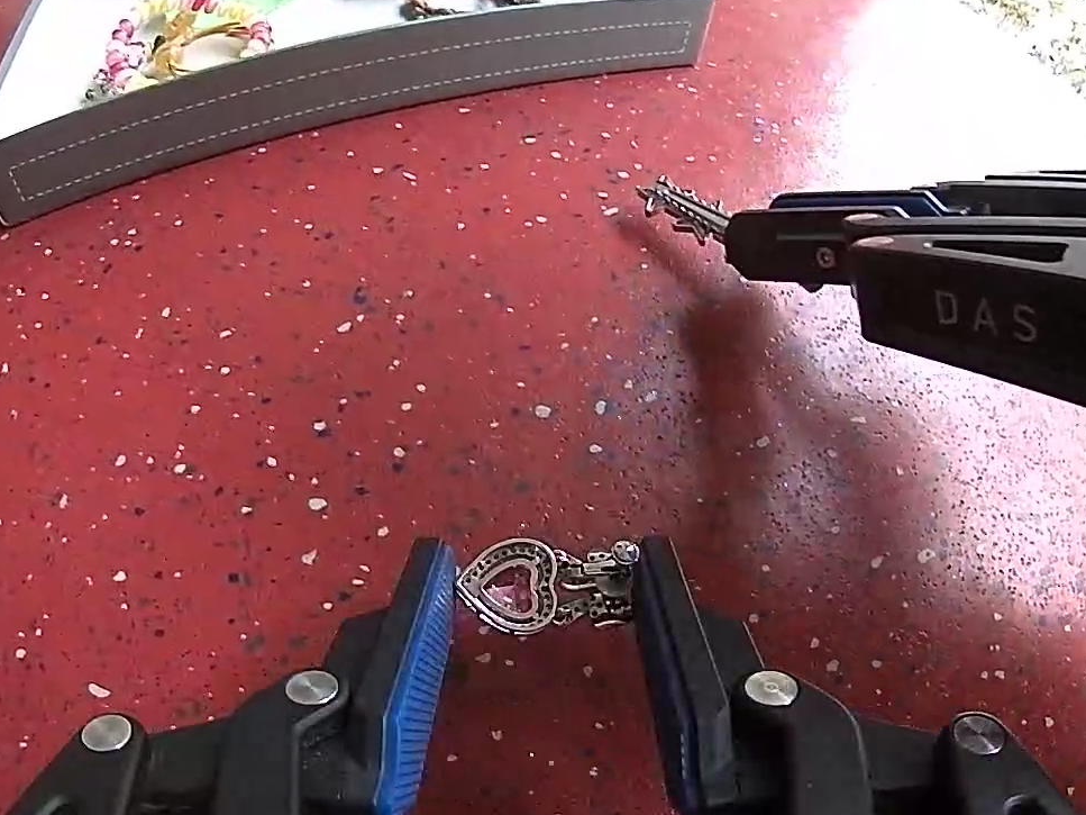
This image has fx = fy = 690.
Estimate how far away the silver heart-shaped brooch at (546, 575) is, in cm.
13.3
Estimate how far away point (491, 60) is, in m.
0.234
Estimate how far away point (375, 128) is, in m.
0.230
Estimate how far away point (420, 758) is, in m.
0.080
